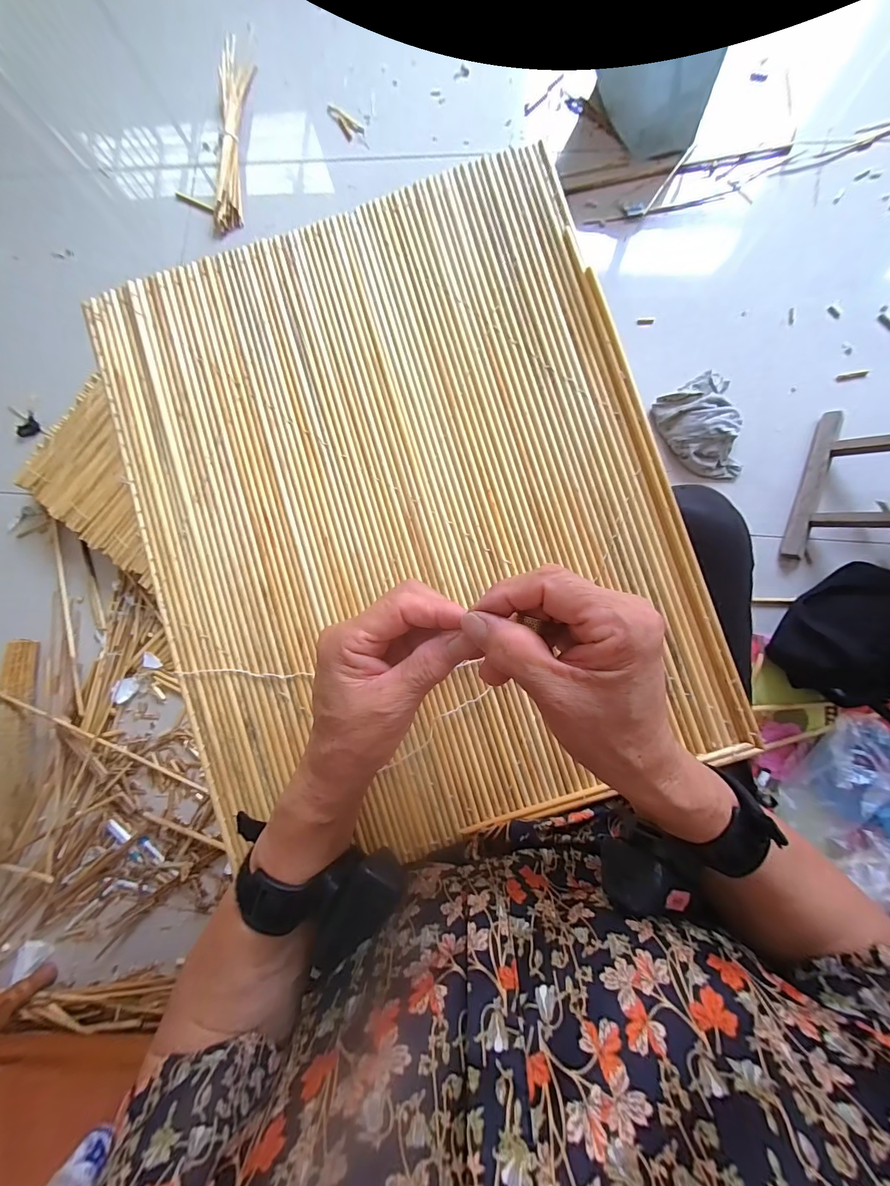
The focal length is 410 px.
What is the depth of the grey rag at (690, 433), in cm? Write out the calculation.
Opposite edges: (708, 370), (708, 480)
Actual span ≈ 20.0 cm
Span in pixels = 480 - 370 = 110 px
Depth = focal length × actual span / span in pixels = 410 × 20.0 / 110 = 74.5 cm
